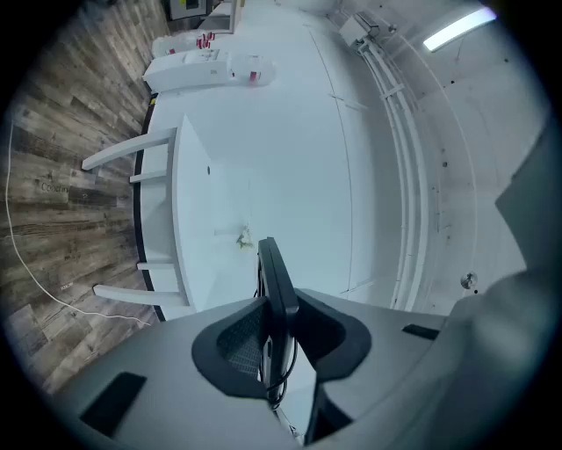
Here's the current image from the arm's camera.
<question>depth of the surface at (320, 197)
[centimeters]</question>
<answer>134.2 centimeters</answer>
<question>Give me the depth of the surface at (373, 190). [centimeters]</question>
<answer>156.8 centimeters</answer>
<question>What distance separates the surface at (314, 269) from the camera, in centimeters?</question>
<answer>138.6 centimeters</answer>
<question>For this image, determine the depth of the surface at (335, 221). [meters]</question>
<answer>1.416 meters</answer>
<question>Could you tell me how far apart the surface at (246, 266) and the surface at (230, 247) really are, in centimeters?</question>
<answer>23.3 centimeters</answer>
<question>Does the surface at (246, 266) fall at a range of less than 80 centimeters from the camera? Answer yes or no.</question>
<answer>No</answer>
